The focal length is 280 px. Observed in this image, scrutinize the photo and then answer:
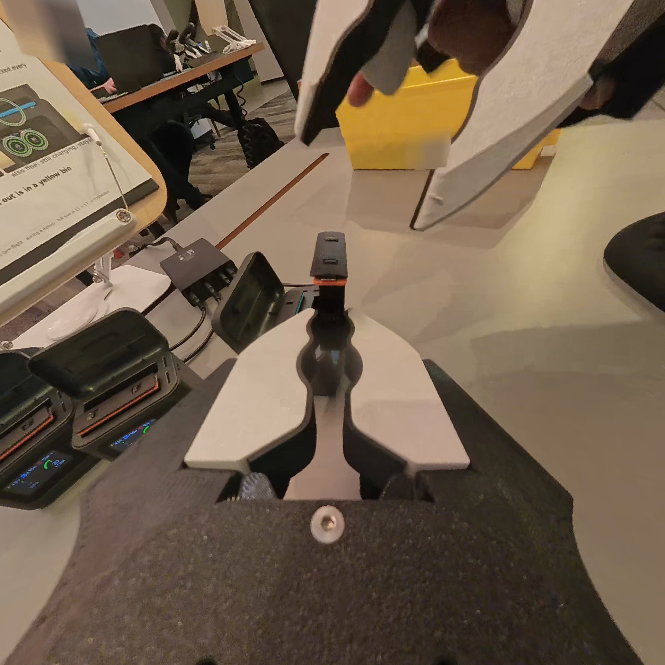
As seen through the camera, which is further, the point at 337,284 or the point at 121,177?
the point at 121,177

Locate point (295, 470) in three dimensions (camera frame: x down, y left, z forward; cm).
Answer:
(3.7, 1.0, 7.5)

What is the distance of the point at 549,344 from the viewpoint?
7.86 inches

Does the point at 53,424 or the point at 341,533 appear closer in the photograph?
the point at 341,533

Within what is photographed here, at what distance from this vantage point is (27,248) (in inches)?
9.48

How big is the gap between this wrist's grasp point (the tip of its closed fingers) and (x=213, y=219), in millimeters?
454

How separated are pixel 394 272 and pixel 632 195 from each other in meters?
0.244

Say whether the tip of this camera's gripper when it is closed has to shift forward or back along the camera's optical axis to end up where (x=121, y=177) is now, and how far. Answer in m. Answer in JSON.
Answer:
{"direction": "forward", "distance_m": 0.146}

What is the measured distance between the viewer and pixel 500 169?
90 millimetres

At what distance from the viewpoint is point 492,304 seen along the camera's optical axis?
23.4cm

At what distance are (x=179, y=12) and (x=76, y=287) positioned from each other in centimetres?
492.0

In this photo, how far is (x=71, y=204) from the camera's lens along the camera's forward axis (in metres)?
0.262

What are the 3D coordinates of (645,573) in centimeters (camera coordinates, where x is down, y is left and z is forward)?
(10.6, -13.7, 12.3)

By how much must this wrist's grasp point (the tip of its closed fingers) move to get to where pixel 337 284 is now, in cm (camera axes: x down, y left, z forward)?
(-0.9, -0.3, -3.7)

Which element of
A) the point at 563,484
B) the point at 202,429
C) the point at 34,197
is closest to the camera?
the point at 202,429

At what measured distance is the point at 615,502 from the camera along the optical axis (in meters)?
0.140

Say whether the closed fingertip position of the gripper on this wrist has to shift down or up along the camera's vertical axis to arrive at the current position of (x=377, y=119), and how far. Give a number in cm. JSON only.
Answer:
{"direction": "up", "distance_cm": 29.3}

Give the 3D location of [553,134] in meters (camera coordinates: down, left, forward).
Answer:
(-0.221, -0.246, 0.311)

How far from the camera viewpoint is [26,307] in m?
0.246

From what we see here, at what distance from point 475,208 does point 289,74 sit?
1095mm

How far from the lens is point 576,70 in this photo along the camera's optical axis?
0.240ft

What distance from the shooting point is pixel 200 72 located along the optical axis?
1.452 m

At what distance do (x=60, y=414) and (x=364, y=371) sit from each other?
24.2 centimetres

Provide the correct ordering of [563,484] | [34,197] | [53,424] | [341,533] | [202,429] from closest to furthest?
1. [341,533]
2. [202,429]
3. [563,484]
4. [53,424]
5. [34,197]

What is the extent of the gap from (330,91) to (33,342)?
47.2 centimetres

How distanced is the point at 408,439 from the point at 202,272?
0.330m

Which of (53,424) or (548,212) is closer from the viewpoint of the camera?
(53,424)
